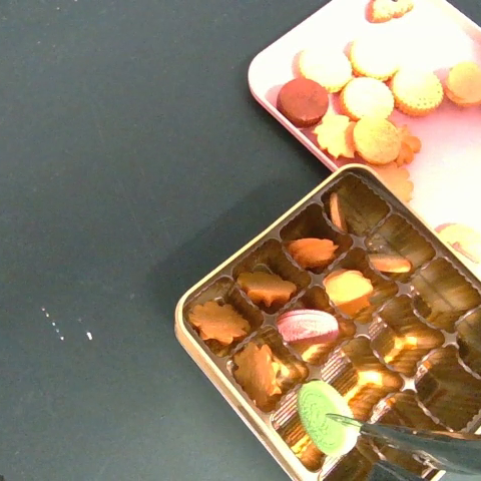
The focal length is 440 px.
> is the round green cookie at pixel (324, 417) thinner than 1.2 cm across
No.
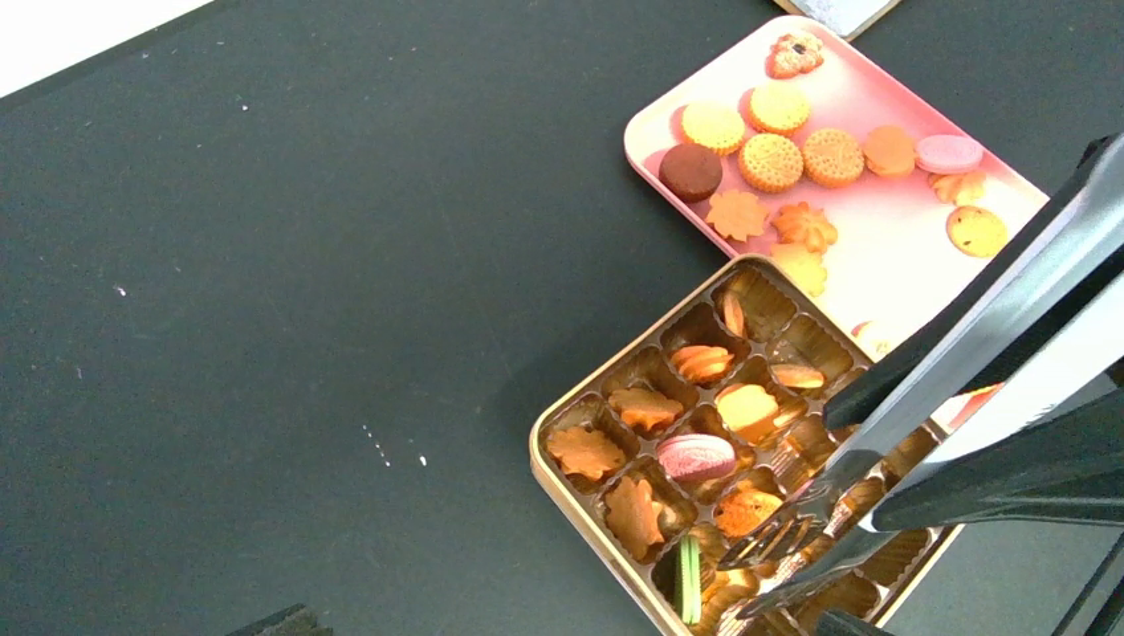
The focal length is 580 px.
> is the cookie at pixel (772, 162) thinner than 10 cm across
Yes.
